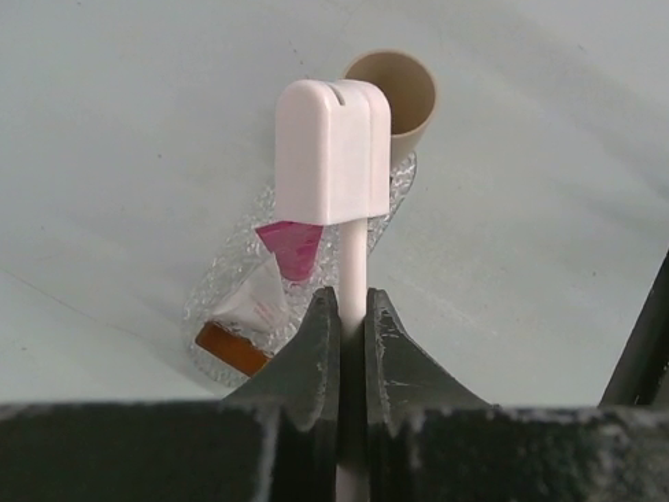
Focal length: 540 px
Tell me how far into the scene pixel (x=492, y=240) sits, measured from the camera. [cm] Maybe 50.5 cm.
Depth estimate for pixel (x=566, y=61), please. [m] Around 0.562 m.
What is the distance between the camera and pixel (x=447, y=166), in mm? Maybe 523 mm.
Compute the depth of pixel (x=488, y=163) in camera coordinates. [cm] About 52.6 cm from the camera.
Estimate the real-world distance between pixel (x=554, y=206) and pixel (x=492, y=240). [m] I'd say 0.076 m.
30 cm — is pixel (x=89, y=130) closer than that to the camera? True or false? False
